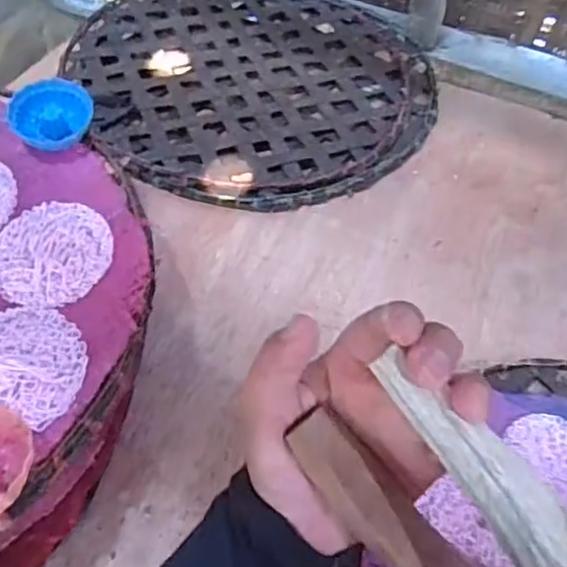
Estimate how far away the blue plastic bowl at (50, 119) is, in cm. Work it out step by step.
Opposite edges: (5, 114), (93, 114)
Physical span ≈ 6.8 cm
Apparent span = 93 - 5 = 88 px
Focal length ≈ 620 px
Distance = focal length × physical span / apparent span = 620 × 6.8 / 88 = 47.9 cm
